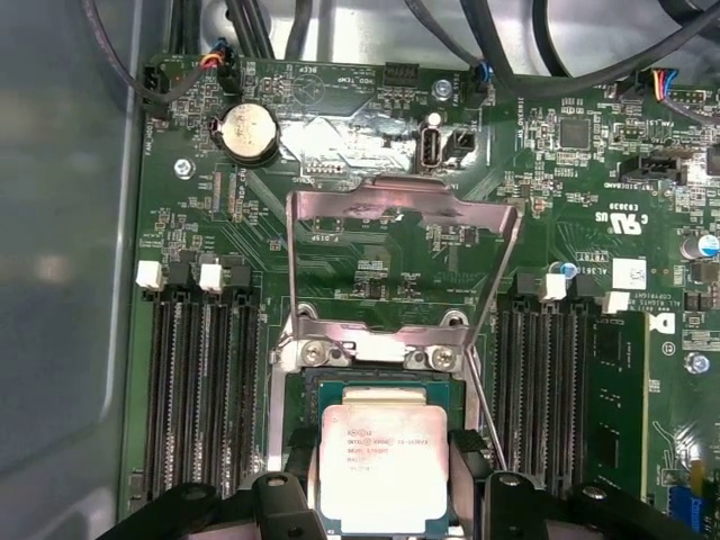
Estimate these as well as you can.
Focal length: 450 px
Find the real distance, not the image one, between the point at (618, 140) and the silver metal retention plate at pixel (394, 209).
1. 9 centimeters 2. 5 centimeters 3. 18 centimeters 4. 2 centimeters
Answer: 1
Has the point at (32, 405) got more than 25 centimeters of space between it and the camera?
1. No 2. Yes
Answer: 1
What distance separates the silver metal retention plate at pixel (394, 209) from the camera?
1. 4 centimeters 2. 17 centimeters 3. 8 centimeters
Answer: 2
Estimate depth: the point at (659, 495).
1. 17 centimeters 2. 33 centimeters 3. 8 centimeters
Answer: 1
